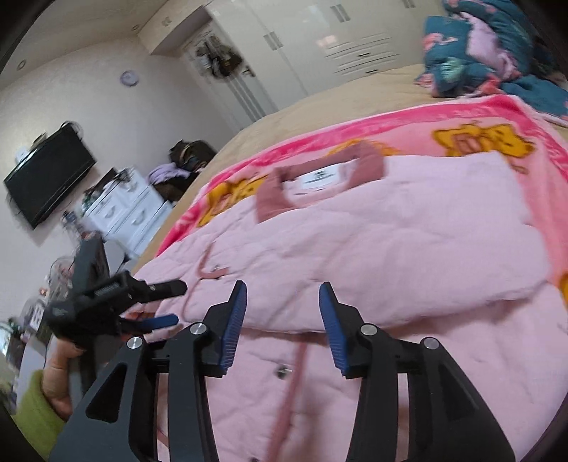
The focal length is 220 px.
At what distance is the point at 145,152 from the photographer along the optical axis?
5.876 ft

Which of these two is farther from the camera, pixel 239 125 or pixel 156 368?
pixel 239 125

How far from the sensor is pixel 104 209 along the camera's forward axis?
1111 mm

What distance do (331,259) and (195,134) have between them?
113.14 inches

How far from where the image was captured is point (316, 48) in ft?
5.456

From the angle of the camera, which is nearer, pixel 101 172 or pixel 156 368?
pixel 156 368

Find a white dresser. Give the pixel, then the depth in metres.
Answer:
(131, 217), 1.290 metres

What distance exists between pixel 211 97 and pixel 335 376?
363.2 centimetres

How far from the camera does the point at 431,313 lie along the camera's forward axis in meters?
0.121

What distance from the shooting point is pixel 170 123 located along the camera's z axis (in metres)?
2.120

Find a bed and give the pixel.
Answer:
(320,107)

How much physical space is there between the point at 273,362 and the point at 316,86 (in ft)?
8.389

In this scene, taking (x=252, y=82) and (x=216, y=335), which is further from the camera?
(x=252, y=82)

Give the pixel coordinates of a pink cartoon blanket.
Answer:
(408, 121)

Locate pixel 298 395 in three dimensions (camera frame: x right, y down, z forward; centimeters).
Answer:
(1.3, 13.7, 14.7)

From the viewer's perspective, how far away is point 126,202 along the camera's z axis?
1.271 m

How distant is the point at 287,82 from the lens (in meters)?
2.027

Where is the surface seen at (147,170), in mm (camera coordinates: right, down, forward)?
(-1345, -625, 1800)

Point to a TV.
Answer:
(50, 174)

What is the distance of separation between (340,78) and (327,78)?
0.146 meters

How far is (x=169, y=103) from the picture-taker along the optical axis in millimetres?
2110
